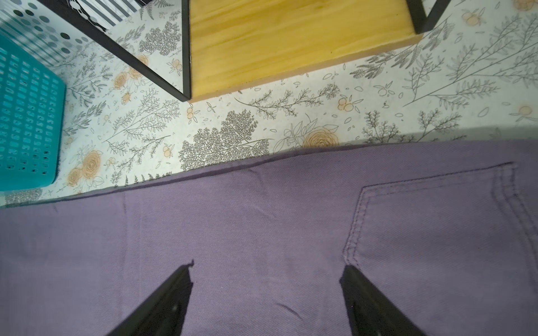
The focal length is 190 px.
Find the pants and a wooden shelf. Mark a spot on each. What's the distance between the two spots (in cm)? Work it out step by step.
Pants: pixel (262, 227), depth ≈ 21.8 cm
Wooden shelf: pixel (290, 43), depth ≈ 23.3 cm
Offset in the image plane ≈ 21.0 cm
Depth offset = 23.3 - 21.8 = 1.5 cm
Distance = √(offset in the image plane² + depth offset²) = √(21.0² + 1.5²) = 21.1 cm
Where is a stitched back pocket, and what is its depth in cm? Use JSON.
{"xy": [431, 221], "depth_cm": 17.4}
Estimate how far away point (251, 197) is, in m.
0.227
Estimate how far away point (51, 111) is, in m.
0.330
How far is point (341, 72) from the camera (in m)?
0.220
